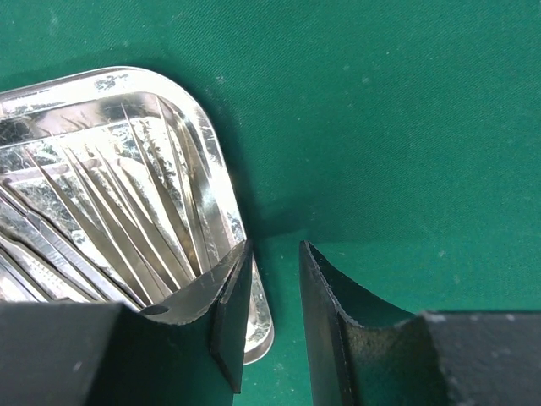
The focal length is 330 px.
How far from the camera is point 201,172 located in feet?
0.477

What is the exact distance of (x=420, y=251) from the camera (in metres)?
0.152

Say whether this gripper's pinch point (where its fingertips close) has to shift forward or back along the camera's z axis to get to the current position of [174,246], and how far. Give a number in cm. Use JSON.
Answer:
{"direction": "forward", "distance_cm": 1.9}

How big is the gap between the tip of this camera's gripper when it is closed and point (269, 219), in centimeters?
1.4

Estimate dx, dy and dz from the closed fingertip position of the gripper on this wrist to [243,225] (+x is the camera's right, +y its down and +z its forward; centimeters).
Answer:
(-1.4, -1.0, 0.7)

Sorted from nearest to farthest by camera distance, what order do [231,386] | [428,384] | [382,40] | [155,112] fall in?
[428,384] < [231,386] < [382,40] < [155,112]

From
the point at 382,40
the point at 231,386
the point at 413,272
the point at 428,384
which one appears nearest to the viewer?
the point at 428,384

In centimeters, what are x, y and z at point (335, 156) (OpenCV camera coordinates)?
(2.4, -2.1, 13.6)

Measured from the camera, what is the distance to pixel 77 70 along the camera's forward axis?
0.134 meters

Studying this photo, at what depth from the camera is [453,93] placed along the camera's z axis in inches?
4.69

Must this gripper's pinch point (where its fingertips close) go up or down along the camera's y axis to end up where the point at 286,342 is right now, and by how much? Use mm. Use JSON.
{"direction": "down", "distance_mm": 60}

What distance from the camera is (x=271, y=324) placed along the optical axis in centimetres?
18.4

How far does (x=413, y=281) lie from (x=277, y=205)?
0.076 metres

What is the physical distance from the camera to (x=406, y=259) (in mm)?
155

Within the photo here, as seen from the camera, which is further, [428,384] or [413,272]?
[413,272]

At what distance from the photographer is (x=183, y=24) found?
121mm

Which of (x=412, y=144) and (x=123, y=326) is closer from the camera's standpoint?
(x=123, y=326)

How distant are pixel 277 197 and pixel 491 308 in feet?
0.390

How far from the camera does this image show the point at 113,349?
3.2 centimetres

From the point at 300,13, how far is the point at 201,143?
0.062 metres

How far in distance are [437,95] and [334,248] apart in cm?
7.7

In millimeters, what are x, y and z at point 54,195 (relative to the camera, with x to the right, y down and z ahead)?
(-111, -6, 163)

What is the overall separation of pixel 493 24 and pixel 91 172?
0.170 metres

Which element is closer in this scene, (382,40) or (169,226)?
(382,40)

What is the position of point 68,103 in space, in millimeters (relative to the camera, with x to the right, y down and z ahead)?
(-87, -44, 137)

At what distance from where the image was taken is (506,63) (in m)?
0.113

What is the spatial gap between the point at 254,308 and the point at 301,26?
13.5 cm
